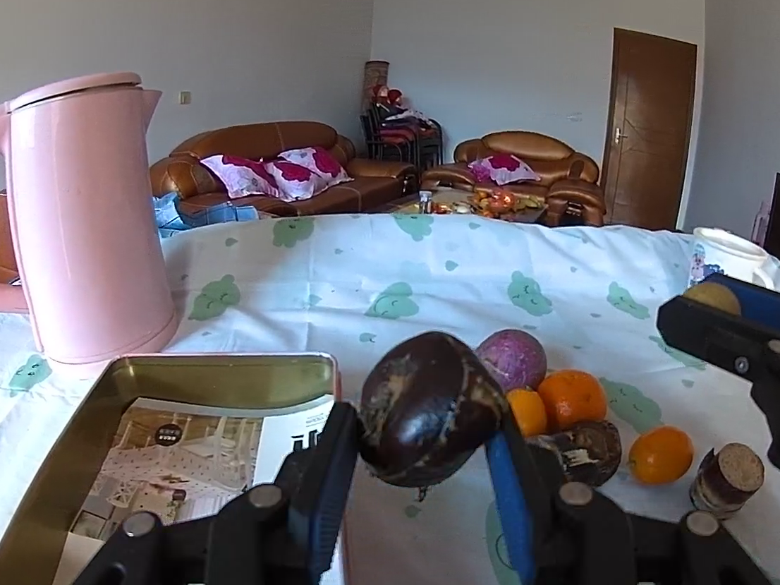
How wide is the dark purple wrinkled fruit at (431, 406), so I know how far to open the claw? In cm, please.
3.8 cm, roughly.
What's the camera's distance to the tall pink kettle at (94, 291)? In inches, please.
About 10.2 in from the camera.
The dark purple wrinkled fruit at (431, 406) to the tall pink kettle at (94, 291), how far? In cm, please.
Just about 29.8 cm.
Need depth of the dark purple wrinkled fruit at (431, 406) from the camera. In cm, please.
The camera is 9.9 cm from the dark purple wrinkled fruit at (431, 406).
